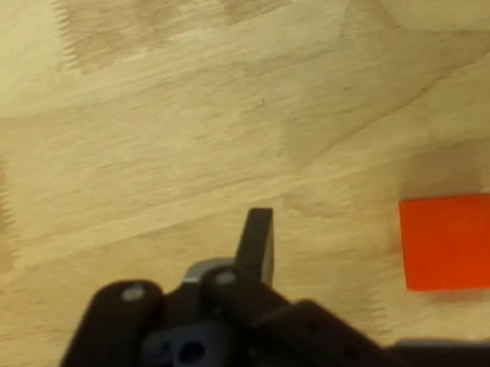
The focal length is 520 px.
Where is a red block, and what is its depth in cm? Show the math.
Location: (451, 243)
Opposite edges: (447, 195), (454, 290)
Apparent size = √((454 − 447)² + (290 − 195)²) = 95 px
True size ≈ 3.3 cm
Depth = focal length × true size ÷ apparent size = 520 × 3.3 ÷ 95 = 18.1 cm
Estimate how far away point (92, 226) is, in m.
0.233
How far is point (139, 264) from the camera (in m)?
0.229
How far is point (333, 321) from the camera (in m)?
0.093
